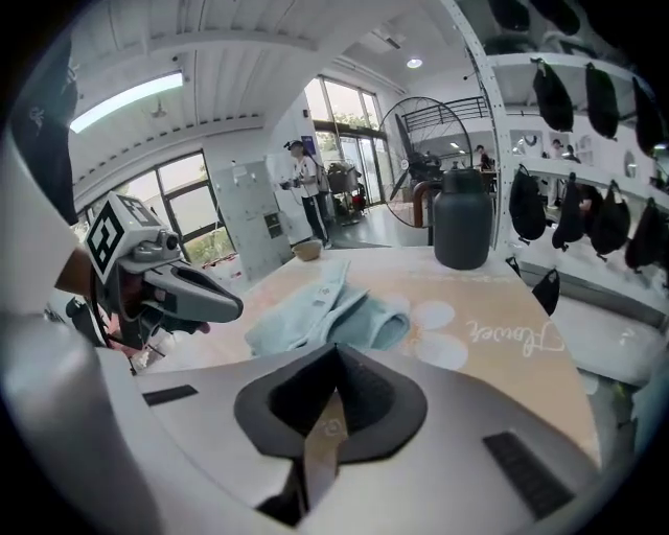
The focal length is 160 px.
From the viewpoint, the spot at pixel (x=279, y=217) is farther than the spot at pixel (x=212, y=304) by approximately 2.6 m.
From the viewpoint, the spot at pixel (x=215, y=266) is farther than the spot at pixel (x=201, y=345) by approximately 2.0 m.
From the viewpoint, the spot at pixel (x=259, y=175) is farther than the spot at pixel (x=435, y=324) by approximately 2.1 m.
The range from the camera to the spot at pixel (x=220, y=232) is 2.7 m.
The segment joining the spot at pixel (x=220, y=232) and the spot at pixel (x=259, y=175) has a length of 1.4 m.
